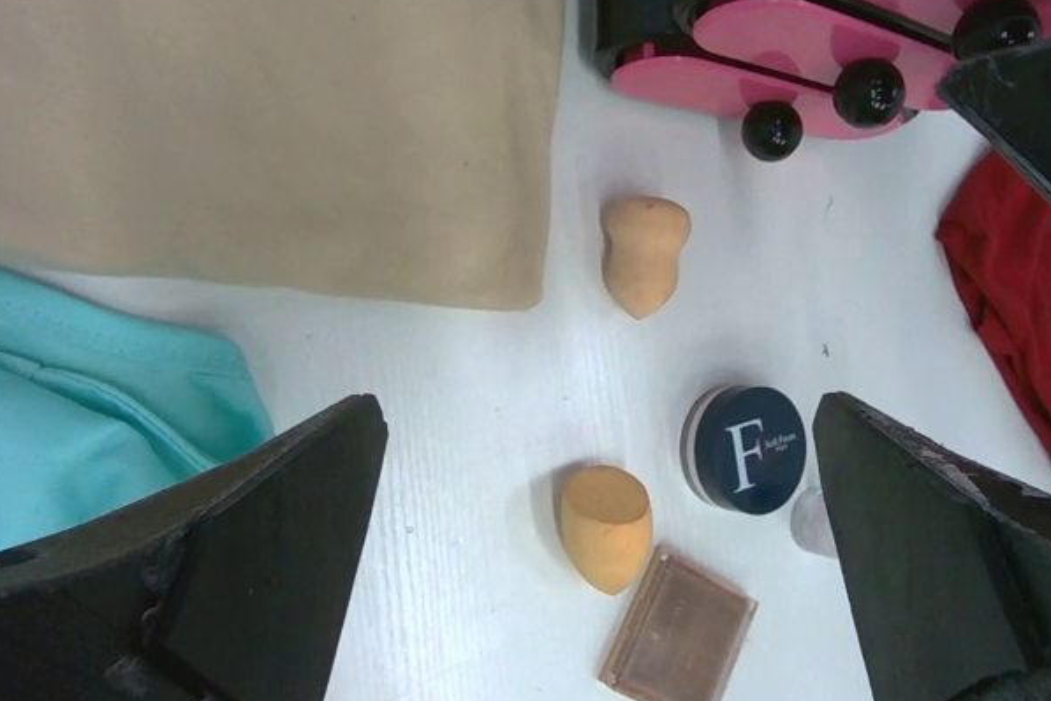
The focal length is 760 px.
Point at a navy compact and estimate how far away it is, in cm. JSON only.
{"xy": [742, 428], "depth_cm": 37.1}
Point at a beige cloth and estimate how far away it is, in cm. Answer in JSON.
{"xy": [213, 85], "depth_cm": 25.7}
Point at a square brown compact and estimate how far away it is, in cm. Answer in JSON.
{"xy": [680, 638], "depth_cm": 36.4}
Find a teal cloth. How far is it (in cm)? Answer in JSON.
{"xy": [43, 405], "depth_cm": 22.9}
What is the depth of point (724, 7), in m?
0.28
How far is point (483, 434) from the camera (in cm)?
32.5
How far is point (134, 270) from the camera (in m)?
0.25
